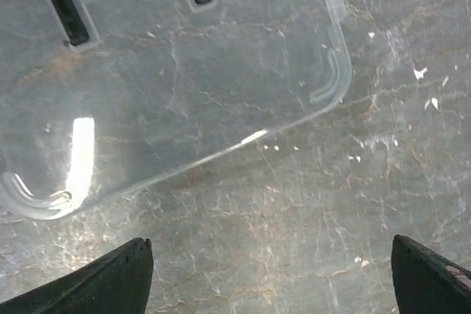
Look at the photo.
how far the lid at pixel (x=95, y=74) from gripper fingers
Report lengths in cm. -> around 16 cm
